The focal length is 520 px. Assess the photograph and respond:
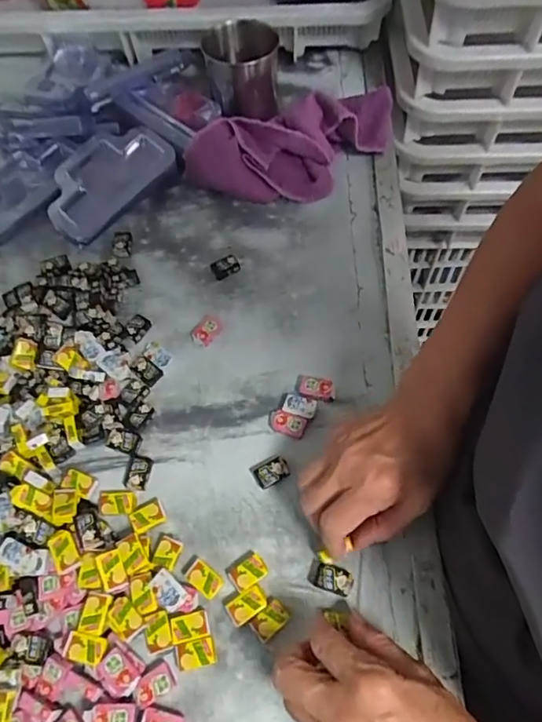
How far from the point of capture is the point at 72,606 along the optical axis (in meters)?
0.38

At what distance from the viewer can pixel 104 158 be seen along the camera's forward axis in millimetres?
556

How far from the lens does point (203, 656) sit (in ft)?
1.17

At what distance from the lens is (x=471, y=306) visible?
37.5cm

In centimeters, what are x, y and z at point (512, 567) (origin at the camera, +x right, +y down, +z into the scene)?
(11.4, 9.8, 24.9)

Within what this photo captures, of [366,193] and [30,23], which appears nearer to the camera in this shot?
[366,193]

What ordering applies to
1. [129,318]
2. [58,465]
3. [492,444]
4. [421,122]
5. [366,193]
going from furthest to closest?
[421,122] > [366,193] > [129,318] > [58,465] > [492,444]

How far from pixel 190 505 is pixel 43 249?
12.35 inches

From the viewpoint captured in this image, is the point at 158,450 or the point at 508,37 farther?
the point at 508,37

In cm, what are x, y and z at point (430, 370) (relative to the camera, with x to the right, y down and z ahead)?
(11.1, 0.7, 36.7)

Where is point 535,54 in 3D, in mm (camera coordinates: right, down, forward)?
(268, -311, 532)

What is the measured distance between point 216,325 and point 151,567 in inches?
8.34

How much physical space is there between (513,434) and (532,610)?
3.17 inches

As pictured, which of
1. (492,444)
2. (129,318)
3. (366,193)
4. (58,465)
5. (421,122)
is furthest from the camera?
(421,122)

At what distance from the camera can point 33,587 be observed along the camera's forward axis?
370mm

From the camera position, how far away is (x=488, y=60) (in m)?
0.54

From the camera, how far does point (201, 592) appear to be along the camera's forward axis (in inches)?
14.83

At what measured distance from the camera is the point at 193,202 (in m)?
0.57

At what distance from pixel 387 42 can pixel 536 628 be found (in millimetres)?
658

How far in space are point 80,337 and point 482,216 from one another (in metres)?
0.58

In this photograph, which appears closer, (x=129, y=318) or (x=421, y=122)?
(x=129, y=318)

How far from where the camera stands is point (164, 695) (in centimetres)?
35.0

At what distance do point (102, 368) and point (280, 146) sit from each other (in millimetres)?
302
